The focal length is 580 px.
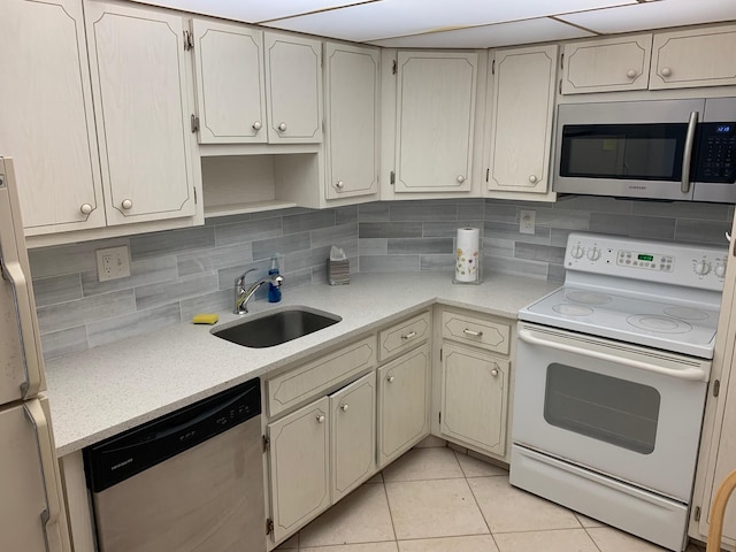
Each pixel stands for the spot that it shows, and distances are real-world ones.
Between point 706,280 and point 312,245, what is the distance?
5.76 ft

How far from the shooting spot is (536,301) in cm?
255

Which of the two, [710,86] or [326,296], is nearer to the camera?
[710,86]

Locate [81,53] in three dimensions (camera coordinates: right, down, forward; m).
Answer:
(-0.80, -0.62, 1.60)

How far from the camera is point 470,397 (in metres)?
2.72

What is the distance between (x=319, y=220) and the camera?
114 inches

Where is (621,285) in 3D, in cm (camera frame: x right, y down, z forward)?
(116, 4, 262)

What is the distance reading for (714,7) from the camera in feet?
6.06

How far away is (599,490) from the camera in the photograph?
7.85 feet

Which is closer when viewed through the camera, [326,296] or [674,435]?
[674,435]

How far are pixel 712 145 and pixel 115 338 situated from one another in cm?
232

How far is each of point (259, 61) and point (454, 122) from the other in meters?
1.00

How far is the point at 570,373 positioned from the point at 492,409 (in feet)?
1.46

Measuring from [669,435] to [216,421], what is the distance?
1.64 metres

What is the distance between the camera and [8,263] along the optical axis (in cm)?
117

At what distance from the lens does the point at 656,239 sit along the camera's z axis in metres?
2.56

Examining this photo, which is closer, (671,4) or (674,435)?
(671,4)

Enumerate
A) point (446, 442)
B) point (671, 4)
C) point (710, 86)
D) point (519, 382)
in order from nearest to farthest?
1. point (671, 4)
2. point (710, 86)
3. point (519, 382)
4. point (446, 442)

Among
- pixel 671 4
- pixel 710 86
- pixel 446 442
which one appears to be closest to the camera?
pixel 671 4

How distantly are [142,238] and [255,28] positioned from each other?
0.88 metres

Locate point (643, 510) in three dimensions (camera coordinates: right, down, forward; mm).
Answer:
(1096, 931, 2289)

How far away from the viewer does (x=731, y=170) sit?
2100mm

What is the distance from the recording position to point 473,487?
2689 mm
